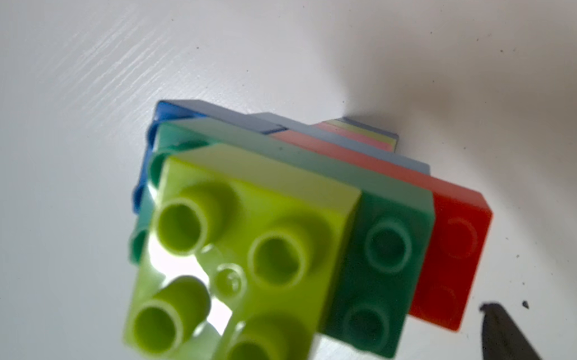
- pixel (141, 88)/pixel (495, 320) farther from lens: pixel (141, 88)
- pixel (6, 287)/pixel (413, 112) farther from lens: pixel (6, 287)
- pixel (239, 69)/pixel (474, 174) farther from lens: pixel (239, 69)
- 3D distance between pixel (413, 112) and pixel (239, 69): 0.095 m
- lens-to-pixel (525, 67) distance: 0.160 m
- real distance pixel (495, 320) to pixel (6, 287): 0.281 m
